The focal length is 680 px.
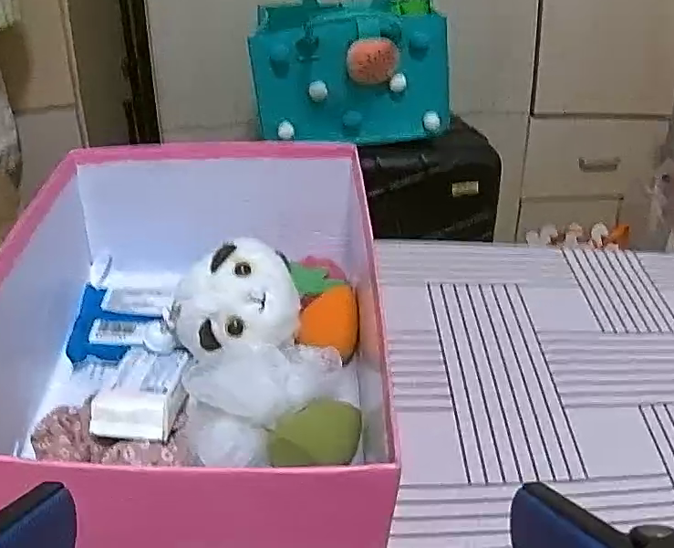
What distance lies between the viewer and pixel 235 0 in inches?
42.08

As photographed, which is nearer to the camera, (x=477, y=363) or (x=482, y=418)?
(x=482, y=418)

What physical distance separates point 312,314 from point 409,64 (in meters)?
0.68

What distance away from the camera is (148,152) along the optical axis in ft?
1.49

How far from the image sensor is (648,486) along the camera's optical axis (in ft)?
1.16

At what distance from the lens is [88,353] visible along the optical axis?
0.40 metres

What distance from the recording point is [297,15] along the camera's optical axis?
3.385 ft

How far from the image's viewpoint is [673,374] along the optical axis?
43.6cm

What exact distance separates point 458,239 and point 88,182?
0.76 meters

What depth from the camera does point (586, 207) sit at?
4.576 ft

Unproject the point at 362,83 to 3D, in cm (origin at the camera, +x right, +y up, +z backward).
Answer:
(3.9, 27.7, -96.8)

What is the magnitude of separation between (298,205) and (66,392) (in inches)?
7.93

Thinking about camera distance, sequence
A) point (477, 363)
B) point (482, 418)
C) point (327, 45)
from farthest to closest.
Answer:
point (327, 45) > point (477, 363) > point (482, 418)

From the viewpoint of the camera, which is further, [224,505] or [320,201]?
[320,201]

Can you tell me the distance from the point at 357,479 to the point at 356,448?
0.12m

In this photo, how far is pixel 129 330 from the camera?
0.42 metres

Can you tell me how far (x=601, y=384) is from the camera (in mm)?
427

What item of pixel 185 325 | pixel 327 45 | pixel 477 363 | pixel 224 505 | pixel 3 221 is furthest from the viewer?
pixel 3 221

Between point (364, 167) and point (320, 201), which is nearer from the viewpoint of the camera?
point (320, 201)

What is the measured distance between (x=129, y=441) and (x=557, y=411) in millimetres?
255

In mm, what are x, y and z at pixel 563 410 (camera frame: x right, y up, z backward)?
(143, -83, -406)

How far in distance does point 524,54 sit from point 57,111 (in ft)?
2.92

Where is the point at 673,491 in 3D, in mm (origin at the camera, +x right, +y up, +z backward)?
(199, -122, -349)
